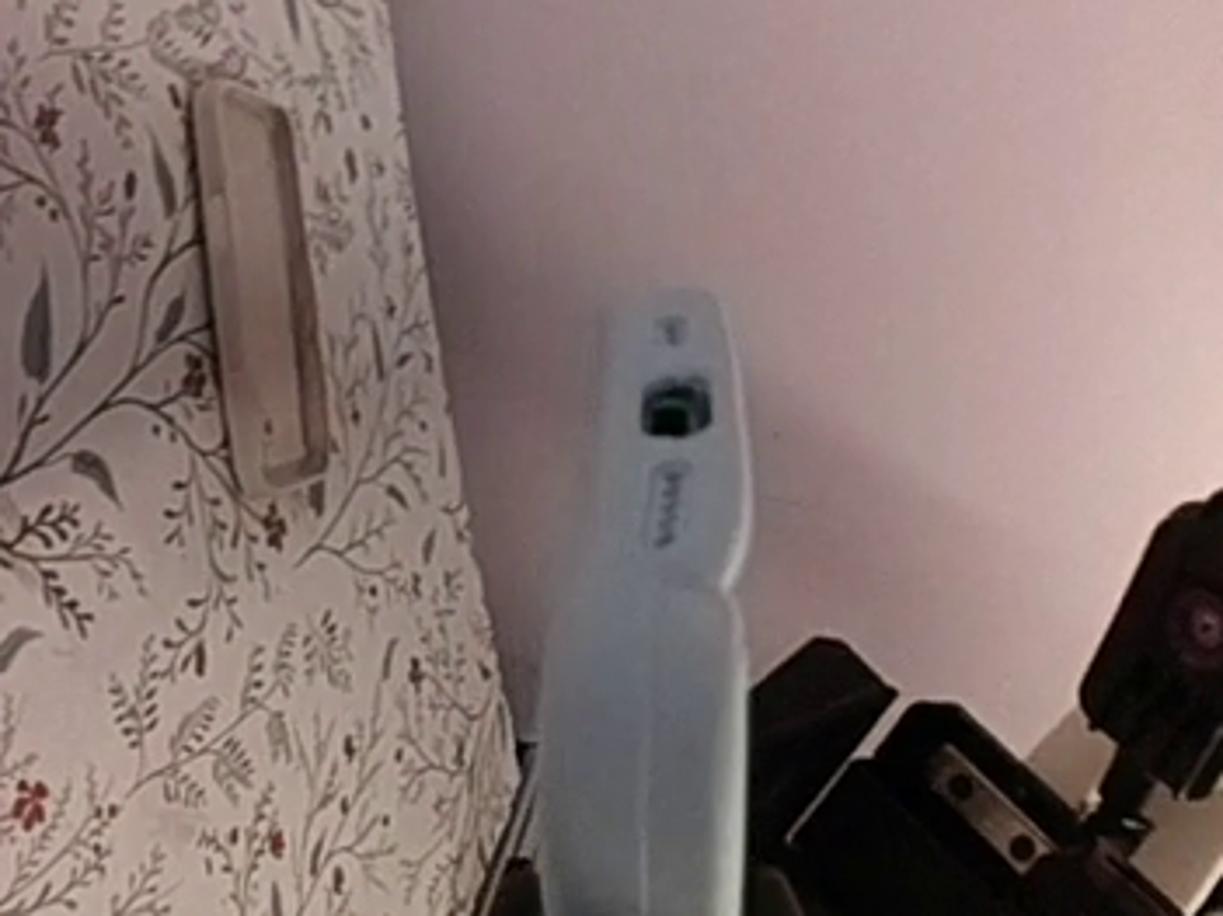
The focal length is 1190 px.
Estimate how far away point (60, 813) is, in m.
0.260
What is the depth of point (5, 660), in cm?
25.3
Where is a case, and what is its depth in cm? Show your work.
Position in the image: (649, 719)
Edges: (537, 727), (746, 732)
Apparent size = √((746 − 537)² + (732 − 727)²) = 209 px
True size ≈ 1.3 cm
Depth = focal length × true size ÷ apparent size = 1190 × 1.3 ÷ 209 = 7.4 cm
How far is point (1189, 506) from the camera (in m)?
0.197
